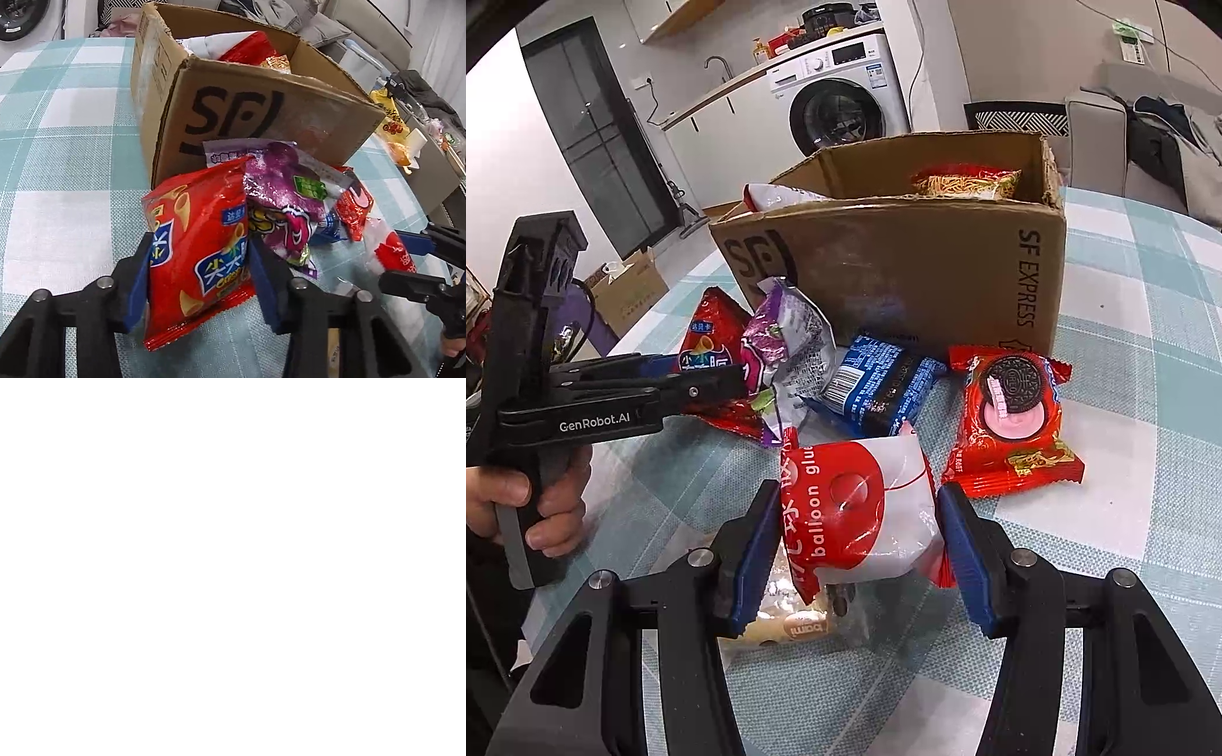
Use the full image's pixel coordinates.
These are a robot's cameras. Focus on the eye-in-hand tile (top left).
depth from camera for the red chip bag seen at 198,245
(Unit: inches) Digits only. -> 4
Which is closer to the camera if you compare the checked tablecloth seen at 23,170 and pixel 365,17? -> checked tablecloth seen at 23,170
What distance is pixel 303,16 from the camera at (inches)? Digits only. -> 56
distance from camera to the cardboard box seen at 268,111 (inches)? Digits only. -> 6
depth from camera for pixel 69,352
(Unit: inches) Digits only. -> 3
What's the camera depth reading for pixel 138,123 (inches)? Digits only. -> 8
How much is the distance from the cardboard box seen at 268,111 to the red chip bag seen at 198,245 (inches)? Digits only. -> 4
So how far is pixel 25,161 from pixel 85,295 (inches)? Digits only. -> 7
